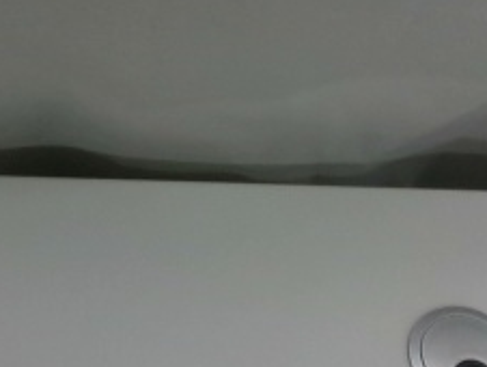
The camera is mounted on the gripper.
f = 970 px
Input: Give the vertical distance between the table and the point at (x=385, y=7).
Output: Relative to the table, the height of the point at (x=385, y=7) is 0.104 m.
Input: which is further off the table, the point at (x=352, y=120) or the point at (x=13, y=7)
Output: Of the point at (x=352, y=120) and the point at (x=13, y=7), the point at (x=13, y=7) is higher.
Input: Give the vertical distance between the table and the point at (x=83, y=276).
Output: The point at (x=83, y=276) is 0.000 m above the table.
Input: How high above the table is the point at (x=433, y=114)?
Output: The point at (x=433, y=114) is 0.020 m above the table.
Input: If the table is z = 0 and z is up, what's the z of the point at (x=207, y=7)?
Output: Measured up from the table, the point at (x=207, y=7) is at 0.105 m.
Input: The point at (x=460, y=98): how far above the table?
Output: Measured up from the table, the point at (x=460, y=98) is at 0.034 m.
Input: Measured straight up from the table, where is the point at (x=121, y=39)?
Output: The point at (x=121, y=39) is 0.084 m above the table.
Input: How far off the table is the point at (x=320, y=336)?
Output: Measured up from the table, the point at (x=320, y=336) is at 0.000 m.
